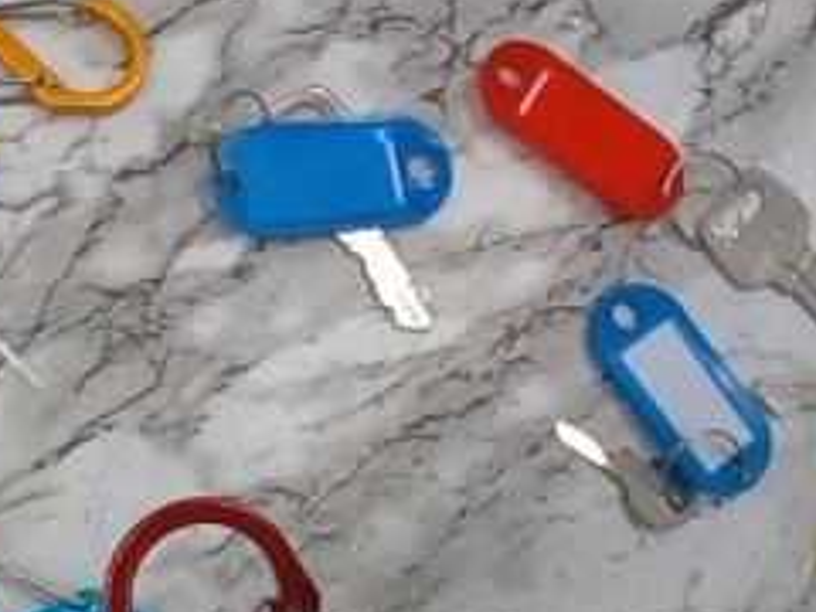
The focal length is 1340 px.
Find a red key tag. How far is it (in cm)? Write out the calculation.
Pixel: (538, 93)
Endpoints: (486, 58), (673, 199)
Size in pixels = √((673 − 486)² + (199 − 58)²) = 234 px
Physical size ≈ 4.8 cm
Depth = focal length × physical size ÷ size in pixels = 1340 × 4.8 ÷ 234 = 27.5 cm
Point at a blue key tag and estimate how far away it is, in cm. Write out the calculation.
Pixel: (705, 419)
Endpoints: (622, 287), (742, 492)
Size in pixels = √((742 − 622)² + (492 − 287)²) = 238 px
Physical size ≈ 4.8 cm
Depth = focal length × physical size ÷ size in pixels = 1340 × 4.8 ÷ 238 = 27.0 cm
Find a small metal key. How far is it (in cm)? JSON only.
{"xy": [756, 232], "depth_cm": 28.1}
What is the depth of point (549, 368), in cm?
26.8
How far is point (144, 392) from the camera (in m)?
0.249
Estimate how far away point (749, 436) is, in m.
0.270
